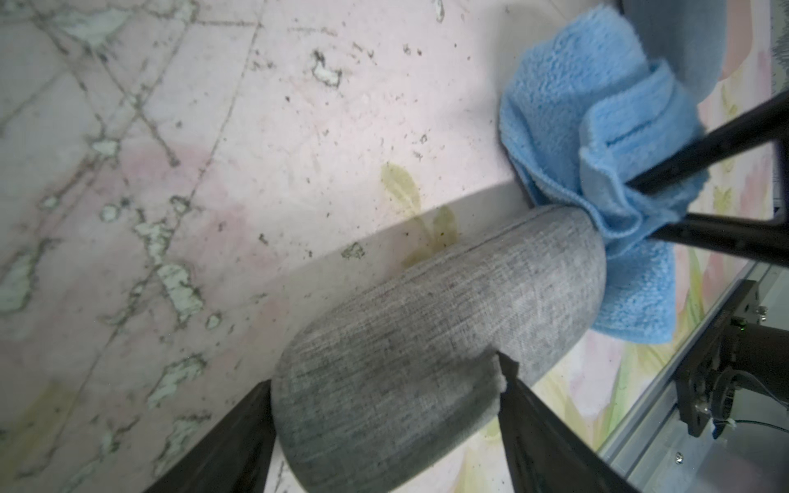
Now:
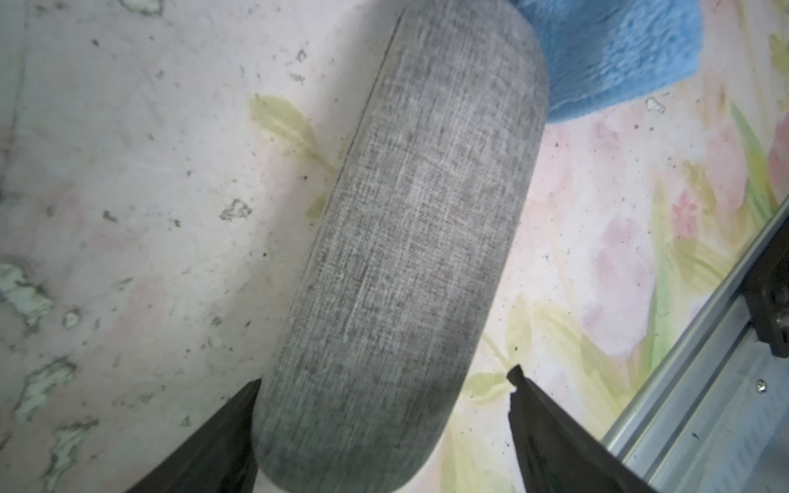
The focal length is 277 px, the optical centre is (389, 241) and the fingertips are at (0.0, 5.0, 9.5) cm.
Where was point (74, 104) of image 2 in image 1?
[261, 143]
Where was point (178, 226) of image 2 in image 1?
[310, 257]
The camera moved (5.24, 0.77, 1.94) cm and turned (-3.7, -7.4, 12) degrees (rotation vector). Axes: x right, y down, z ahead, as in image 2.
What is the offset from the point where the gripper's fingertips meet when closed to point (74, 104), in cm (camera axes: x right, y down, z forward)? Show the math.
Same point in image 1: (261, 143)
Lens distortion: small
With the camera's turn undone = (261, 143) rotated by (3.7, 7.4, -12) degrees = (281, 153)
Shift in x = 281 - 74 = 207 px
Pixels from centre = 281 - 389 = -108 px
Depth = (focal length * move right - pixels from centre * move ahead) / shift = (277 * 5.24 - (-108) * 1.94) / 207 = (1451.48 - (-209.52)) / 207 = 1661 / 207 = 8.0 cm
Right of the camera ≈ -9.2 cm
Down from the camera ≈ -3.7 cm
From the fingertips = (right, down, depth) - fingertips = (-9.2, -3.7, 8.0) - (0.0, 5.0, 9.5) = (-9.2, -8.7, -1.5) cm
Between the fingers? no
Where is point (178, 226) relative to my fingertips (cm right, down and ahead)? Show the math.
Same point in image 1: (310, 257)
Lens distortion: small
With the camera's turn undone = (310, 257) rotated by (3.7, 7.4, -12) degrees = (350, 251)
Shift in x = 350 - 178 = 172 px
Pixels from centre = 350 - 389 = -39 px
Depth = (focal length * move right - pixels from centre * move ahead) / shift = (277 * 5.24 - (-39) * 1.94) / 172 = (1451.48 - (-75.66)) / 172 = 1527.14 / 172 = 8.9 cm
Right of the camera = (x - centre x) * depth / focal length = (178 - 389) * 8.9 / 277 = -6.8 cm
Down from the camera = (y - centre y) * depth / focal length = (226 - 241) * 8.9 / 277 = -0.5 cm
From the fingertips = (right, down, depth) - fingertips = (-6.8, -0.5, 8.9) - (0.0, 5.0, 9.5) = (-6.8, -5.5, -0.6) cm
Between the fingers? no
